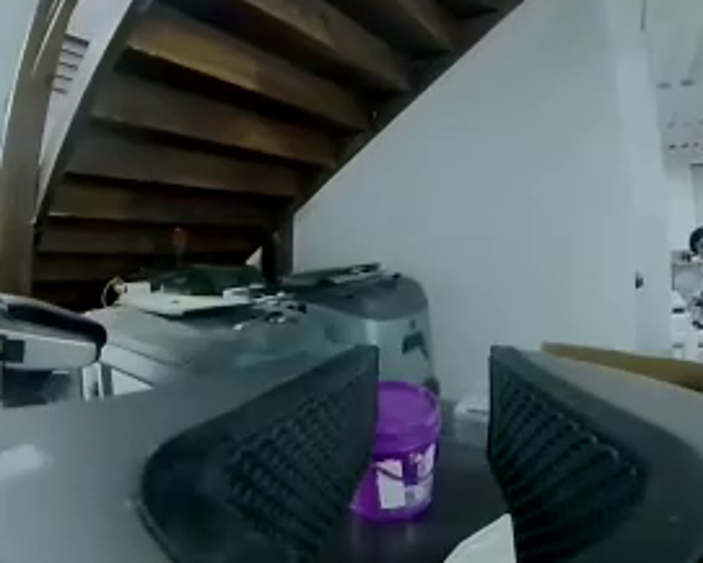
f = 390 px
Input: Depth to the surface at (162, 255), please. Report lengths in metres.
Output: From the lens, the surface at (162, 255) is about 2.006 metres away.
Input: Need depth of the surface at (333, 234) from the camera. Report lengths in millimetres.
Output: Measured from the camera, the surface at (333, 234) is 2045 millimetres away.
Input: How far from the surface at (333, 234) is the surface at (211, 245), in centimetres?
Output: The straight-line distance between the surface at (211, 245) and the surface at (333, 234) is 66.2 centimetres.
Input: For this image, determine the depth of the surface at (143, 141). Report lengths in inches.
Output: Relative to the camera, the surface at (143, 141) sits at a depth of 55.4 inches.
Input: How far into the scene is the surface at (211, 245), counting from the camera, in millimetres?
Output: The distance between the lens and the surface at (211, 245) is 2122 millimetres.
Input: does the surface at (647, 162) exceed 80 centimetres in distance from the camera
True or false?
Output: True.
